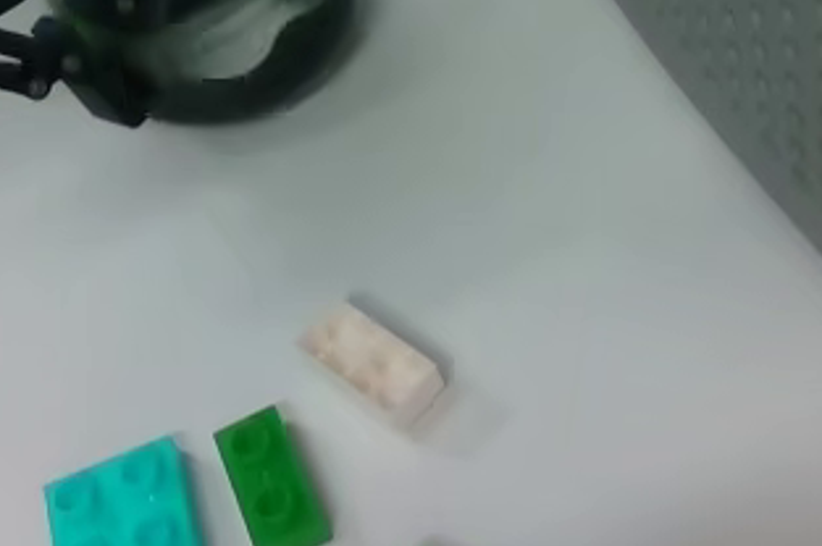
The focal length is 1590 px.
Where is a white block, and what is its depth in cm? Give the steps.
Location: (366, 355)
Opposite edges: (351, 389), (395, 336)
Apparent span = √((395 − 351)² + (389 − 336)²) = 69 px
True span ≈ 1.5 cm
Depth = focal length × true span / apparent span = 1590 × 1.5 / 69 = 34.6 cm
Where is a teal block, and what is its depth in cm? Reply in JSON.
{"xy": [119, 518], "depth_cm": 35.0}
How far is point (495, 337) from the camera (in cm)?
35.7
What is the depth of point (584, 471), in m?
0.332
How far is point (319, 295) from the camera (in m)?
0.378
